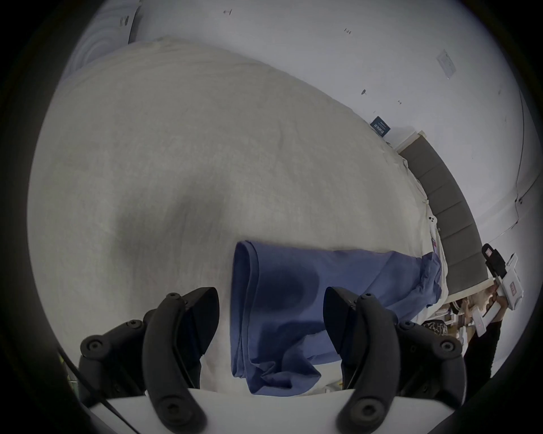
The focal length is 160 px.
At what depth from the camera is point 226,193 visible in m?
0.156

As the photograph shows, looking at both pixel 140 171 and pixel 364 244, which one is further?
pixel 364 244

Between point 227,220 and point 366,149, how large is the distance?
548mm

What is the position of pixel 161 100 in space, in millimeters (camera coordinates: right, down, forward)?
(-173, -184, 166)

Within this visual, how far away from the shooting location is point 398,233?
0.332 meters

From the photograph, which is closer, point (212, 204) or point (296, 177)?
point (212, 204)

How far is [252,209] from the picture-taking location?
163 millimetres

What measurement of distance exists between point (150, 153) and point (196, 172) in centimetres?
6.2

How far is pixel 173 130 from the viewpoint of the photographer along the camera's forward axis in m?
0.157

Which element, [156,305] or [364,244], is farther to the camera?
[364,244]

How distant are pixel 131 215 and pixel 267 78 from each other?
52.9 centimetres

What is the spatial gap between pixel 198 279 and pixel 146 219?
68 mm

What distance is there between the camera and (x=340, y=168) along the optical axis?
292mm

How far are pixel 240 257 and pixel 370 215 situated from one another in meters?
0.264

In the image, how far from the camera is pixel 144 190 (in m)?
0.117

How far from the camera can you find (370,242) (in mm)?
242

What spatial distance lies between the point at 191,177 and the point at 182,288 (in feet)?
0.343

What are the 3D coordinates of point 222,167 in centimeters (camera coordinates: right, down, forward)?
(-5.5, -5.6, 16.7)

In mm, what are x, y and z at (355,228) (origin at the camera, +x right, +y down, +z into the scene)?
(135, 17, 235)

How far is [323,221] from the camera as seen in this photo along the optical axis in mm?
203

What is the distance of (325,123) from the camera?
379 millimetres

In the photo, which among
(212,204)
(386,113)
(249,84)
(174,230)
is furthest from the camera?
(386,113)

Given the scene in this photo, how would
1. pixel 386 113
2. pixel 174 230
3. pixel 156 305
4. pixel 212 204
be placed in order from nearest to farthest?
pixel 156 305
pixel 174 230
pixel 212 204
pixel 386 113
